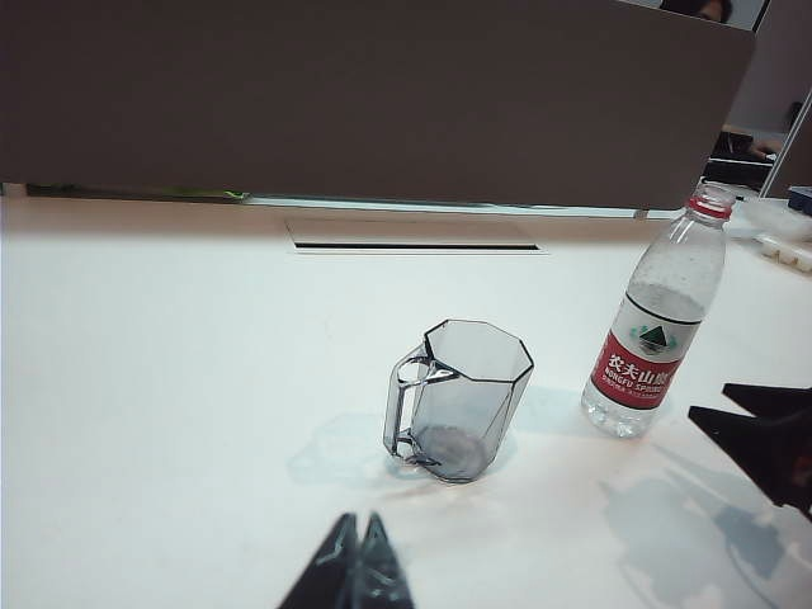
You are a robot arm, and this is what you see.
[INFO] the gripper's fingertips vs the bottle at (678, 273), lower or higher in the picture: lower
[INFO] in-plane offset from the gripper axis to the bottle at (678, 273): right 0.212 m, down 0.119 m
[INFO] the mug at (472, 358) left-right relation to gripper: right
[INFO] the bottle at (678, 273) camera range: 0.455 m
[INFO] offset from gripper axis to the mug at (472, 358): right 0.050 m, down 0.173 m
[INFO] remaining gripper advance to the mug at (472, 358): 0.308 m
